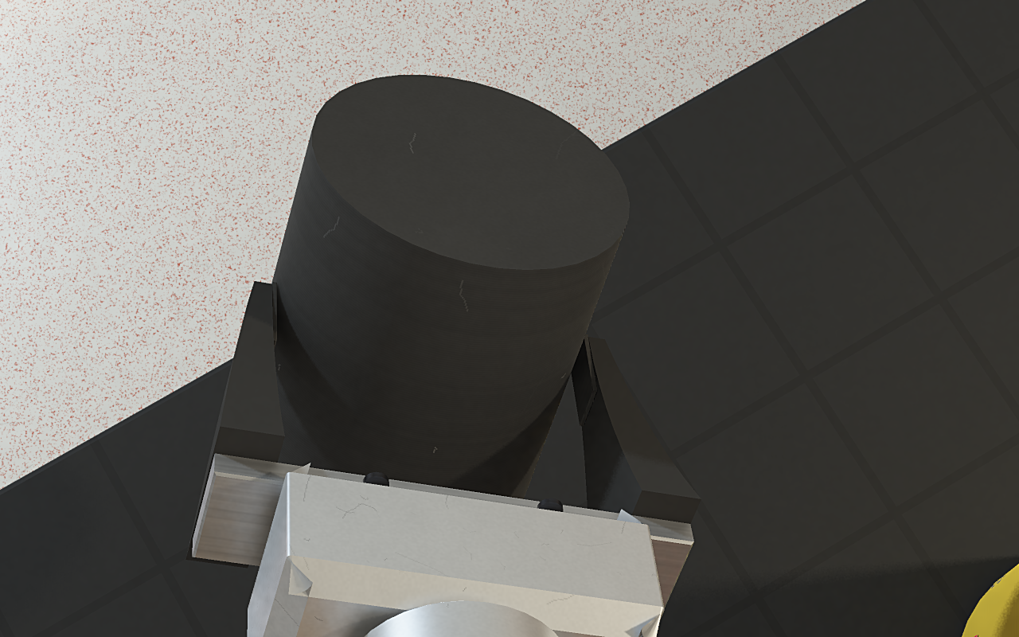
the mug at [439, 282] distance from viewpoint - 43 centimetres.
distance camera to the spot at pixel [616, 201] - 46 centimetres.
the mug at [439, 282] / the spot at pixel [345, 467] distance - 5 centimetres.
